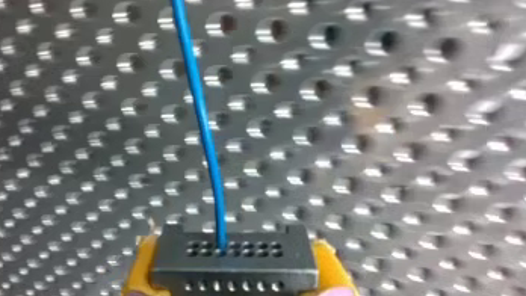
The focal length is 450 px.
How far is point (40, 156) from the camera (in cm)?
24.4
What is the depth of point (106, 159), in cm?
22.9
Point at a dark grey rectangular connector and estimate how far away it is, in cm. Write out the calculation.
Location: (265, 269)
Edge pixels: (154, 262), (315, 262)
Size in the image = 315 − 154 = 161 px
Real size ≈ 4.0 cm
Distance = focal length × real size / size in the image = 450 × 4.0 / 161 = 11.2 cm
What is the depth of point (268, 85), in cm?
18.2
